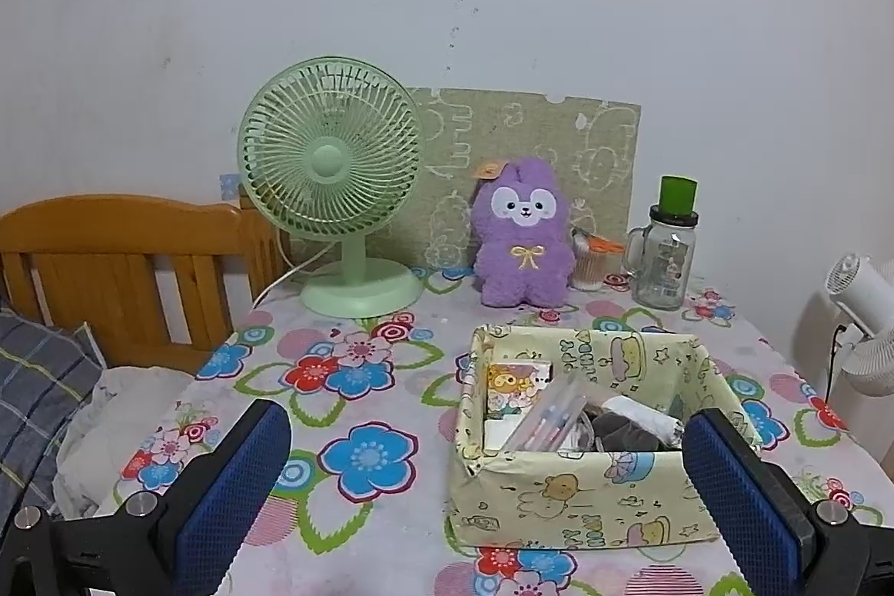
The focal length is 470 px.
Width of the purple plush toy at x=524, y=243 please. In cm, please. 13.1cm
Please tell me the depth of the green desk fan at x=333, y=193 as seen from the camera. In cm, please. 49.6cm
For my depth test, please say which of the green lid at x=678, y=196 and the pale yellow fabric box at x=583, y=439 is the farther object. The green lid
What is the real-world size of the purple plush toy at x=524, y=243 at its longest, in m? 0.217m
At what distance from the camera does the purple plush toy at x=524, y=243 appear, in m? 0.633m
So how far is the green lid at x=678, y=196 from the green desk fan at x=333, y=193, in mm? 445mm
